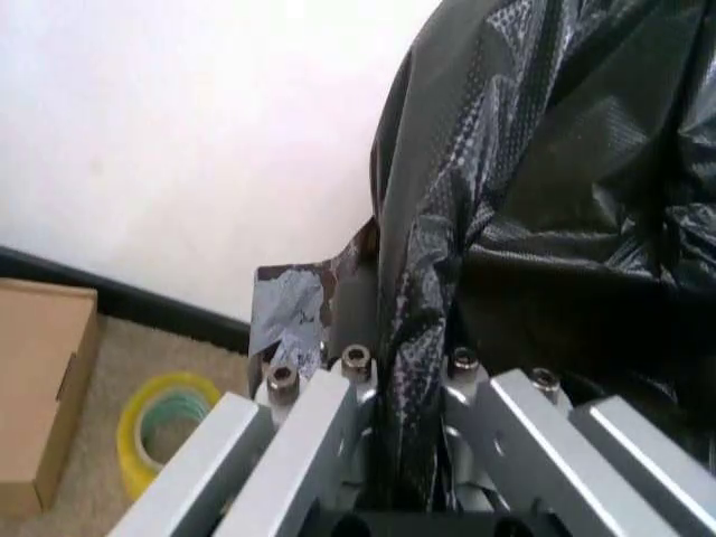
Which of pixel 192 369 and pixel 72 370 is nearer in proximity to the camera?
pixel 72 370

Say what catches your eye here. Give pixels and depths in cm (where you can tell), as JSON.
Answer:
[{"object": "garbage bag", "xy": [407, 370]}, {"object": "yellow tape roll", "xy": [168, 430], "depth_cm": 45.9}]

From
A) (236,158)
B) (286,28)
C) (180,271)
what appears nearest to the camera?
(286,28)

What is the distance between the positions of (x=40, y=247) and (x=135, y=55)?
26.3cm

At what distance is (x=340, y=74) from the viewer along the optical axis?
37.7 cm

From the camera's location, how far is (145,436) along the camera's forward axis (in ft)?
1.43

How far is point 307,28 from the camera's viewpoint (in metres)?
0.36

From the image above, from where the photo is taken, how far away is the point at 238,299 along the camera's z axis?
522 millimetres

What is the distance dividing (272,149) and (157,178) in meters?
0.14

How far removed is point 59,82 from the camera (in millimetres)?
374

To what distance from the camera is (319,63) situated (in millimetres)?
371

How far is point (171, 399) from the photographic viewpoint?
1.496ft

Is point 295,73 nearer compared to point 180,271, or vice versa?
point 295,73

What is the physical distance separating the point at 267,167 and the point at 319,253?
109 millimetres

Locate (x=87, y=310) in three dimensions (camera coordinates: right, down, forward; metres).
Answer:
(-0.338, 0.036, 0.451)

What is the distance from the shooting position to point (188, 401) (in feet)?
1.52

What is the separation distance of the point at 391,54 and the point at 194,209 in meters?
0.27

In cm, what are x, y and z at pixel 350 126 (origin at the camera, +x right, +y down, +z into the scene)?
(-0.6, -12.1, 40.3)
